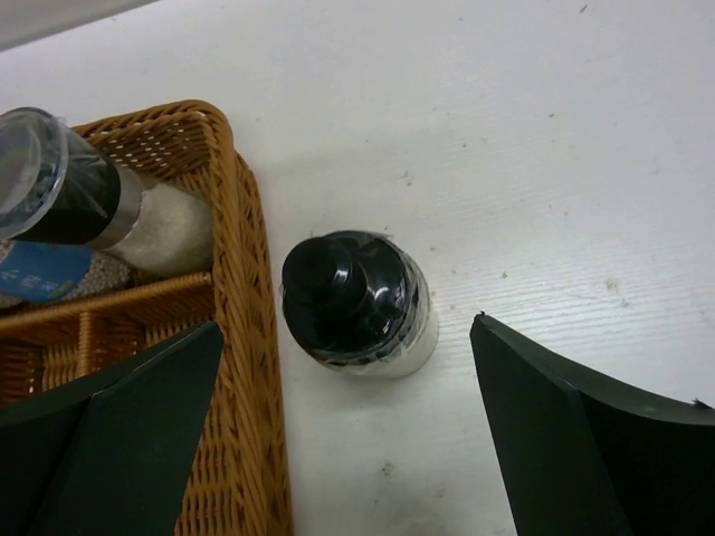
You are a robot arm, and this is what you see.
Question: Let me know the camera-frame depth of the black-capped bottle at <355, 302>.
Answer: 162 mm.

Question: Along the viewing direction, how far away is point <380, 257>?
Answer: 175 mm.

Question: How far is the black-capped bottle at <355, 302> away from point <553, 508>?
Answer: 93 mm.

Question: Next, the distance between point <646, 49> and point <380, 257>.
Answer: 267 mm.

